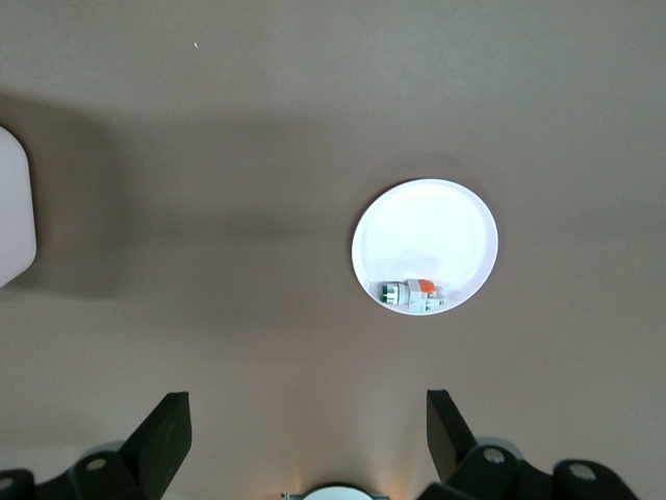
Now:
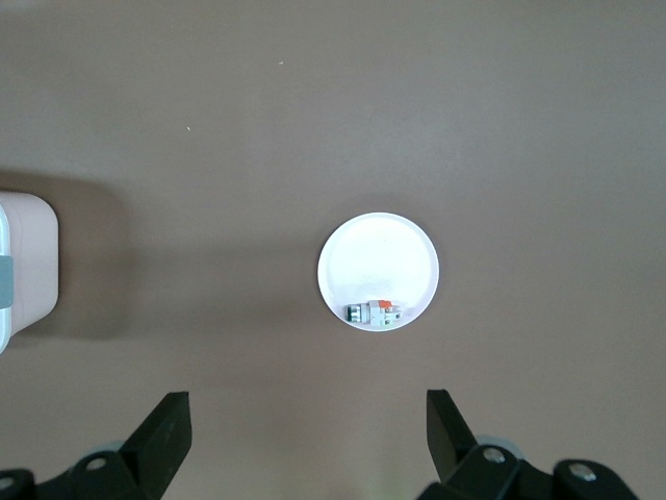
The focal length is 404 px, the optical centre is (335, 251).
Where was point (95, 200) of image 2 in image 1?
[74, 133]
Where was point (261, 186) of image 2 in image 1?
[289, 132]
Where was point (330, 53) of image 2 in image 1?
out of view
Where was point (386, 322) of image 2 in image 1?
[427, 308]
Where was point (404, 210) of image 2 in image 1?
[465, 178]
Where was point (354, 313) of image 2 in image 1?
[390, 294]
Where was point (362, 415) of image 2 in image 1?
[384, 396]
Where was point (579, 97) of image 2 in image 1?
out of view
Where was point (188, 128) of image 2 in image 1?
[196, 44]
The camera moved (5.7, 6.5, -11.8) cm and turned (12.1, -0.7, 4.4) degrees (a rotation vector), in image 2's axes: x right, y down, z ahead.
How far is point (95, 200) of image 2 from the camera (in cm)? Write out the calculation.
In image 1: (74, 133)
Lens distortion: small
Without the rotation = (74, 133) rotated by (-12.1, 0.7, -4.4) degrees = (85, 241)
Shift in y = 241 - 200 = 41 px
Pixels from centre = 241 - 251 = -10 px
Depth = (focal length * move down - pixels from centre * move ahead) / shift = (404 * 6.5 - (-10) * (-11.8)) / 41 = (2626 - 118) / 41 = 2508 / 41 = 61.2 cm
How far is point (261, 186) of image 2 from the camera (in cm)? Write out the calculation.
In image 1: (289, 132)
Lens distortion: small
Without the rotation = (289, 132) rotated by (-12.1, 0.7, -4.4) degrees = (290, 224)
Shift in y = 224 - 186 = 38 px
Pixels from centre = 224 - 251 = -27 px
Depth = (focal length * move down - pixels from centre * move ahead) / shift = (404 * 6.5 - (-27) * (-11.8)) / 38 = (2626 - 318.6) / 38 = 2307.4 / 38 = 60.7 cm
